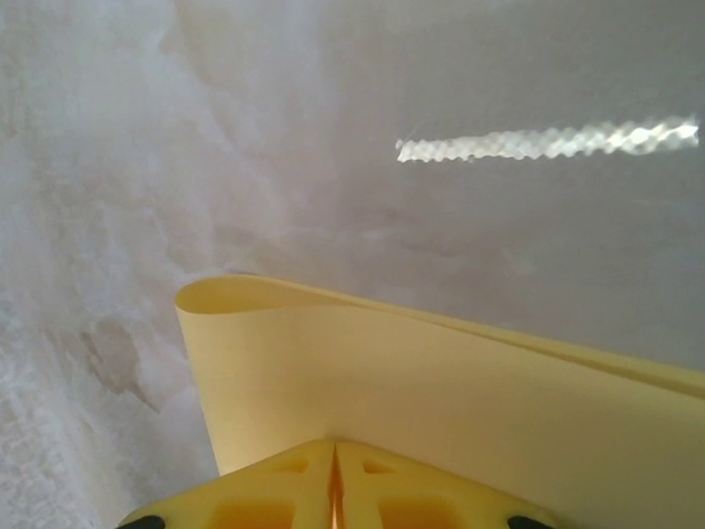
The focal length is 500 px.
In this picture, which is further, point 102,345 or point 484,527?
point 102,345

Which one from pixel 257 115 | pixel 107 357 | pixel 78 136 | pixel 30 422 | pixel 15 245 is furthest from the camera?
pixel 30 422

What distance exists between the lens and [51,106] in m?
0.127

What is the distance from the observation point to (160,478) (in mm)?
152

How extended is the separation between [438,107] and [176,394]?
0.101m

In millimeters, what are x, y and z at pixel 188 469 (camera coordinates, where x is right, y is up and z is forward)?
(-46, -57, 136)

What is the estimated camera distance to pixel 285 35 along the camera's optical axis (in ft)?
0.237

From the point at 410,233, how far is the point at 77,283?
0.404ft

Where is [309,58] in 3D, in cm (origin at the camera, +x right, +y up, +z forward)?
(-0.6, 2.9, 7.1)

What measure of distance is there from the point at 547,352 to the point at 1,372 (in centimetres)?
28.4

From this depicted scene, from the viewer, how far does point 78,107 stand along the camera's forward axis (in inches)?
4.64

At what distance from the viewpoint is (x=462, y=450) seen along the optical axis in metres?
0.073

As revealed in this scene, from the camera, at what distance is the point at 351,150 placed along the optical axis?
0.071 m

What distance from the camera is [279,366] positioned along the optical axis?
0.304 ft

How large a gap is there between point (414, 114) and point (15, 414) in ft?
0.946

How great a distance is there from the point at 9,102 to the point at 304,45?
0.396ft

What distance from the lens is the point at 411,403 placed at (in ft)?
0.249

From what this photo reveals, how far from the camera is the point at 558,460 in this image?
0.064 metres

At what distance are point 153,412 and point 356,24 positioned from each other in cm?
12.0

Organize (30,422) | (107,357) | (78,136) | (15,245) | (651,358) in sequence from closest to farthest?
(651,358) < (78,136) < (107,357) < (15,245) < (30,422)

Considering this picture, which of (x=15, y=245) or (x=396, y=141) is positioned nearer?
(x=396, y=141)

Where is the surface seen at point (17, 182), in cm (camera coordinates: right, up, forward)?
(-10.9, 2.7, 15.9)
